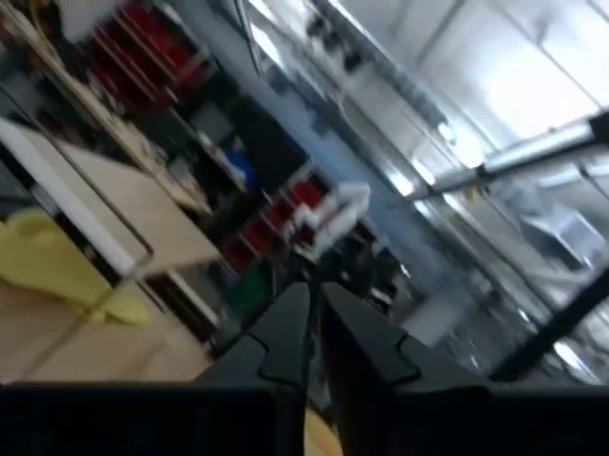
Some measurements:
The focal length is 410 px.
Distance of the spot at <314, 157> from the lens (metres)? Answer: around 4.463 m
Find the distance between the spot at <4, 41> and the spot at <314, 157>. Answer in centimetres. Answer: around 289.5 cm
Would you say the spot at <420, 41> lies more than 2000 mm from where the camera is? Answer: yes
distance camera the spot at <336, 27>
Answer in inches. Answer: around 169.5 in
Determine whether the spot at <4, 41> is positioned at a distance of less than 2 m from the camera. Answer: no
